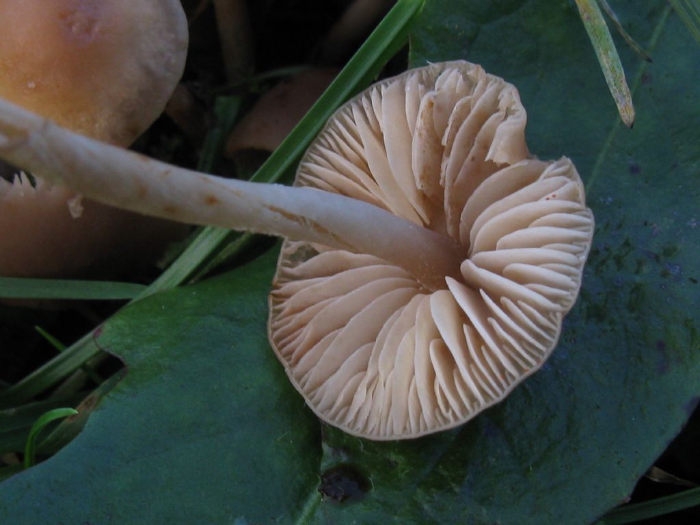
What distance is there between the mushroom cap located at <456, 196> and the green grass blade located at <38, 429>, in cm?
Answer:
It's about 4.7 centimetres.
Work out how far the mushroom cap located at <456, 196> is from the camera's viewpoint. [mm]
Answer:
Depth: 102 millimetres.
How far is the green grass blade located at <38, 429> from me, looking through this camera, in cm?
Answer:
The camera is 10.6 centimetres from the green grass blade located at <38, 429>.
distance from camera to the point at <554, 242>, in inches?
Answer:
I'd say 3.6 inches.
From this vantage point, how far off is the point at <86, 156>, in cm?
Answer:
7.6 centimetres or so.
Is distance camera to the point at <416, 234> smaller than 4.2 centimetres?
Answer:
no
